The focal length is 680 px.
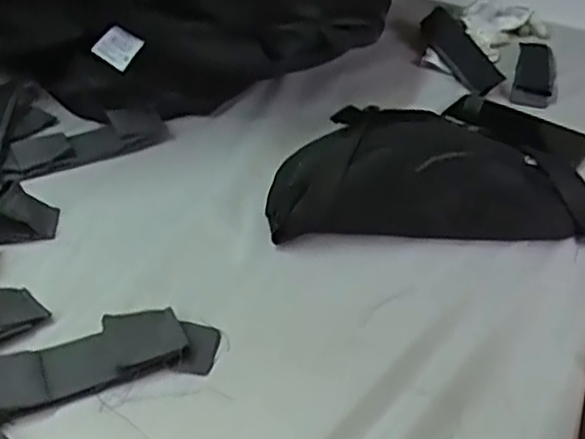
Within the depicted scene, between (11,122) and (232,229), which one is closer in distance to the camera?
(232,229)

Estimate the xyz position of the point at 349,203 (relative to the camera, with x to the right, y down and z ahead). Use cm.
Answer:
(5.0, -1.4, 60.1)

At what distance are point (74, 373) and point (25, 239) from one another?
16.7 cm

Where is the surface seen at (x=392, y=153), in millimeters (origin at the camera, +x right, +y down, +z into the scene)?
(91, -59, 613)

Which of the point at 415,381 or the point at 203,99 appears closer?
the point at 415,381

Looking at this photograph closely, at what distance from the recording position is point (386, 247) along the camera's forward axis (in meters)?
0.596

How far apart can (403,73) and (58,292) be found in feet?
1.761

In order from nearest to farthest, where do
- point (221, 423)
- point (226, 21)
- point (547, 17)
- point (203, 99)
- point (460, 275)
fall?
point (221, 423) → point (460, 275) → point (226, 21) → point (203, 99) → point (547, 17)

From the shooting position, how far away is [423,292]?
0.567 metres

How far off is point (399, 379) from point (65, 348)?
0.236m

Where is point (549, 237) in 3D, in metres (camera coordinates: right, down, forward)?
(0.234, 0.017, 0.610)

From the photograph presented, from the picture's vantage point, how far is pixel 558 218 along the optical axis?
60.2 cm

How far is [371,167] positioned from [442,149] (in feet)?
0.262

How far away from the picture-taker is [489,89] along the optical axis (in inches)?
32.26

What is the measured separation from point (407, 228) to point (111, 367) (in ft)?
0.922

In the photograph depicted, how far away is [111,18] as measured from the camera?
70.8cm

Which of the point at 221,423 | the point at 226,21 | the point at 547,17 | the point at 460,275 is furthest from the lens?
the point at 547,17

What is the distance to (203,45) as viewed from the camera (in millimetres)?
688

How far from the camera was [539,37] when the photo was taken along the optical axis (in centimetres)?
96.0

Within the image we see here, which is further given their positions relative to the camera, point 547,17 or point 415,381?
point 547,17

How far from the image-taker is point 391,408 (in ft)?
1.554

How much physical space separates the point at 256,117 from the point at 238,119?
20 millimetres

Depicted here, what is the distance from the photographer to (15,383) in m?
0.459
